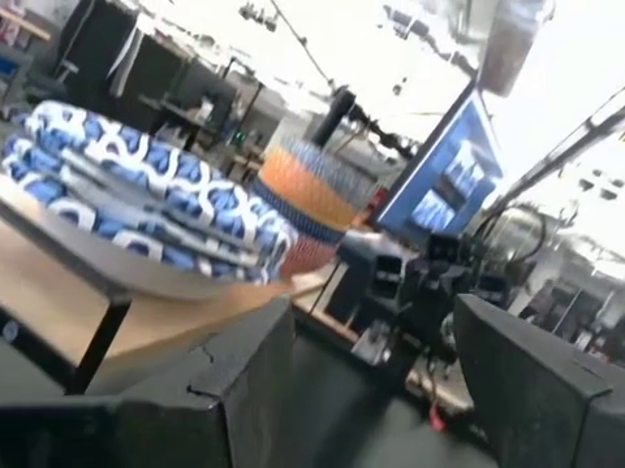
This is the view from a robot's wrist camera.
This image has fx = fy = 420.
Looking through the camera, pixel (x=583, y=373) is about 6 cm away.
In this photo, of pixel (x=147, y=108) and pixel (x=445, y=126), the more distant one is pixel (x=147, y=108).
The actual distance between pixel (x=383, y=208) and pixel (x=445, y=126) is close to 26 cm.
